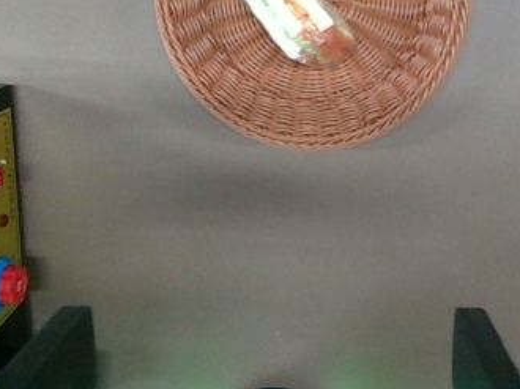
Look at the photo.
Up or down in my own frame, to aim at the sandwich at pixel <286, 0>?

up

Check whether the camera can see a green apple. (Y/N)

N.

